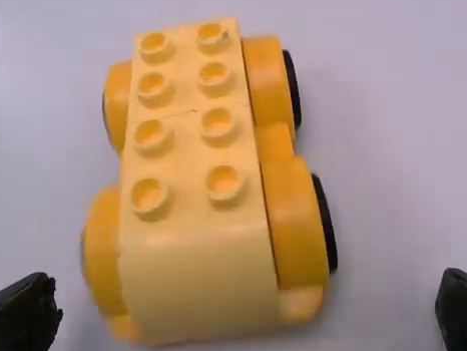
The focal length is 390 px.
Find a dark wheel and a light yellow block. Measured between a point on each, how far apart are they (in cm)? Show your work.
Dark wheel: pixel (328, 230), depth ≈ 9.0 cm
Light yellow block: pixel (196, 260), depth ≈ 7.9 cm
Gap in the image plane ≈ 2.9 cm
Depth gap = 9.0 - 7.9 = 1.1 cm
Total distance = √(gap in the image plane² + depth gap²) = √(2.9² + 1.1²) = 3.1 cm
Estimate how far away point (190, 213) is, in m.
0.083
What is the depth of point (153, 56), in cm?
10.6
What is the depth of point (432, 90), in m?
0.142
